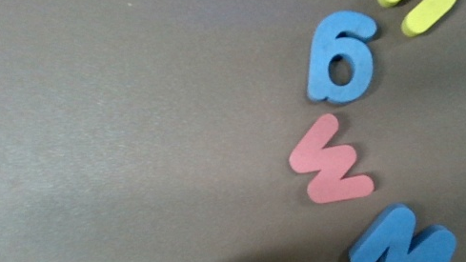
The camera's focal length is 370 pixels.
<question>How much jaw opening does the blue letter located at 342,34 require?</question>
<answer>2.3 centimetres.</answer>
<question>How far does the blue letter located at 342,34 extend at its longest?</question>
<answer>3.3 centimetres.</answer>
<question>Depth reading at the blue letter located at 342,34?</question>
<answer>13.8 centimetres.</answer>
